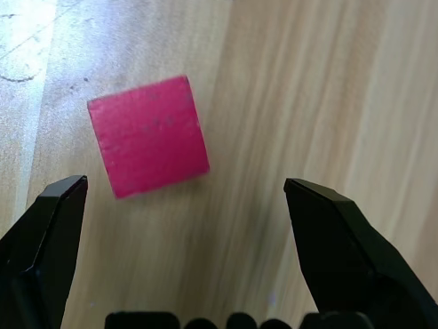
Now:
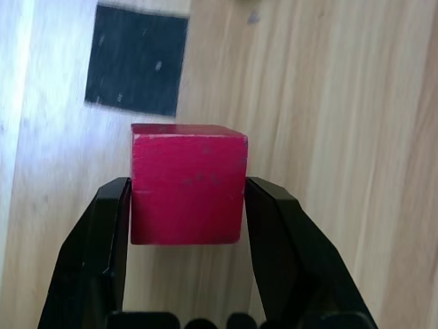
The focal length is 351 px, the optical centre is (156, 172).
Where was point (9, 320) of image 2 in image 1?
hidden
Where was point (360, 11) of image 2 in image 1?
out of view
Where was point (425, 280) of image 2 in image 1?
out of view
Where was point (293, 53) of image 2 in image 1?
out of view
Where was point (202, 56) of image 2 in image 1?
out of view
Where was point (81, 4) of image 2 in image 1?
out of view
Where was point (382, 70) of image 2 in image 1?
out of view
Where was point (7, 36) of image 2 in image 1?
out of view
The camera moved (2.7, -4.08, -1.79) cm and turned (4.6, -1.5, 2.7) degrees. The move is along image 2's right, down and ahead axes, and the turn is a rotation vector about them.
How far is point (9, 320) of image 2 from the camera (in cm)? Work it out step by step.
Same point in image 1: hidden, so can't triangulate
Depth by eye ≈ 17.7 cm
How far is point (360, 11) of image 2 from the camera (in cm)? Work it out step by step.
Same point in image 1: out of view, so can't triangulate
Depth by eye ≈ 17.7 cm
